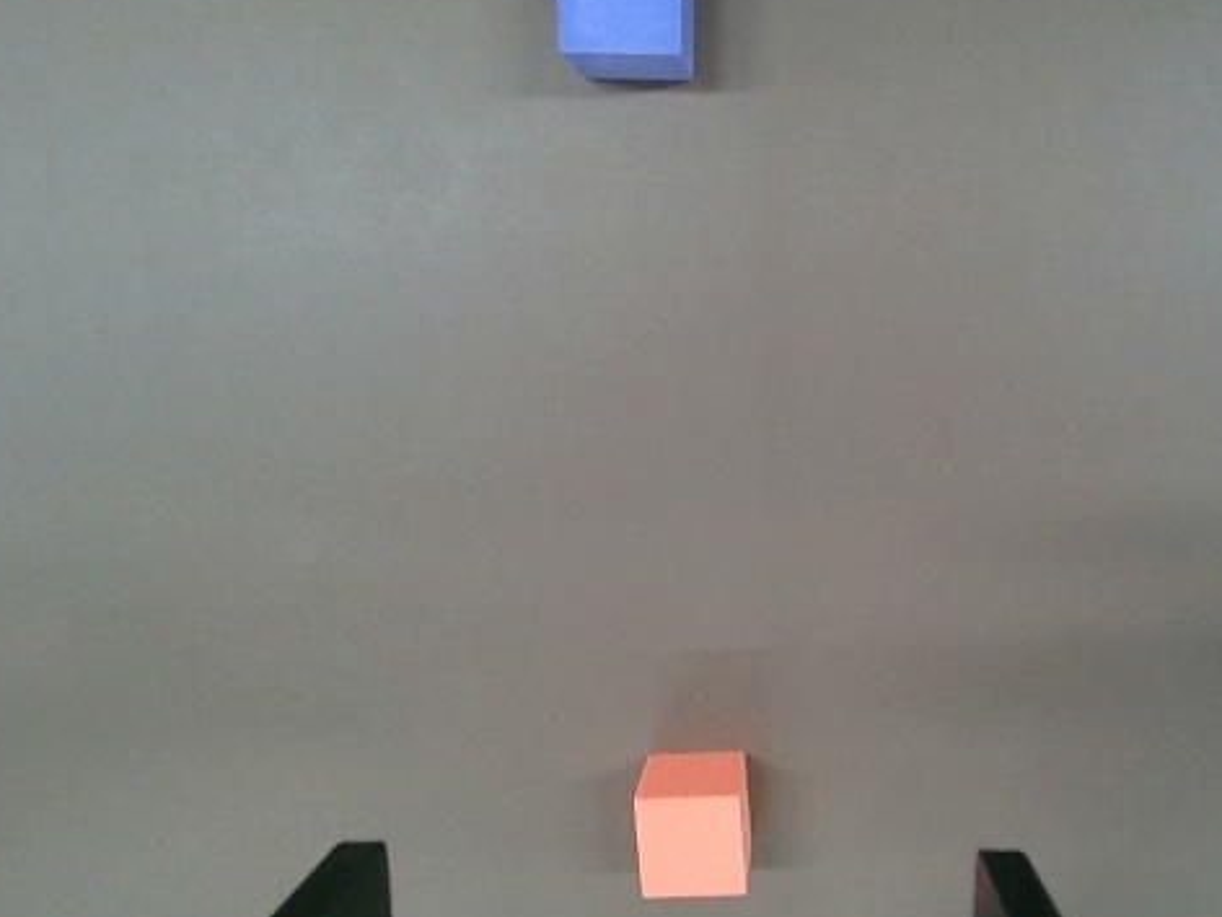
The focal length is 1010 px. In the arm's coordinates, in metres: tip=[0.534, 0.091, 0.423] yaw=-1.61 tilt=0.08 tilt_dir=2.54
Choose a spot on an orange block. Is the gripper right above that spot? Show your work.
Orange block: pixel (689, 796)
Spot straight below the gripper: (761, 474)
Offset right in the image: about -0.042 m
Offset up in the image: about -0.177 m
Image right, in the arm's axes = (cos(yaw), sin(yaw)) = (cos(-1.61), sin(-1.61)) = (-0.039, -0.999)
Image up, in the arm's axes = (-sin(yaw), cos(yaw)) = (0.999, -0.039)
Move = offset right * image right + offset up * image up = -0.042 * (-0.039, -0.999) + (-0.177) * (0.999, -0.039) = (-0.175, 0.049) m
Target = tip + move = (0.534, 0.091) + (-0.175, 0.049) = (0.359, 0.140) m
Length of the move = sqrt((-0.175)^2 + 0.049^2) = 0.182 m
Lined up (within 0.02 m)? 0.182 >= 0.02, so no
